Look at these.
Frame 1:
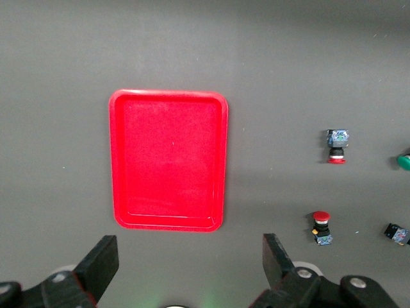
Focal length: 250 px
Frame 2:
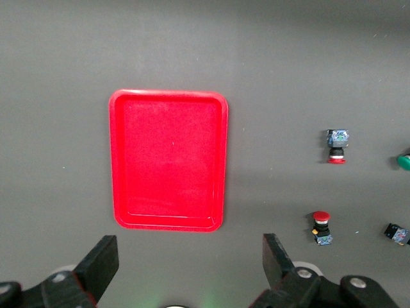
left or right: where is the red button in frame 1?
right
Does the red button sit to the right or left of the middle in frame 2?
right
